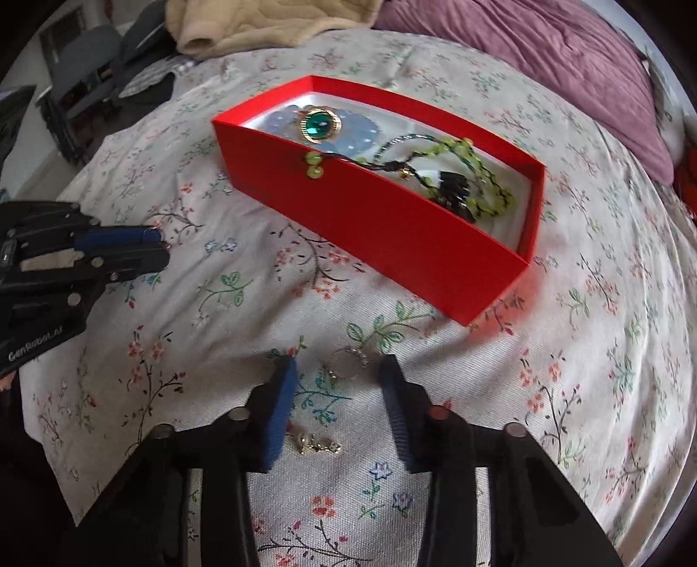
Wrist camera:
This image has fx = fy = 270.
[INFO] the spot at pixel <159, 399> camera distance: 4.2in
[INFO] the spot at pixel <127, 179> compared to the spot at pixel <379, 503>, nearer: the spot at pixel <379, 503>
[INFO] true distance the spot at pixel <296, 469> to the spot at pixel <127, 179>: 11.4in
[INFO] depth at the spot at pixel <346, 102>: 6.2in
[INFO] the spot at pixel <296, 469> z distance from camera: 3.8in
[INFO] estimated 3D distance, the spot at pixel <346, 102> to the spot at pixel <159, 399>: 8.6in
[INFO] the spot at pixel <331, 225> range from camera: 5.3in
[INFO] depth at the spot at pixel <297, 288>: 5.3in
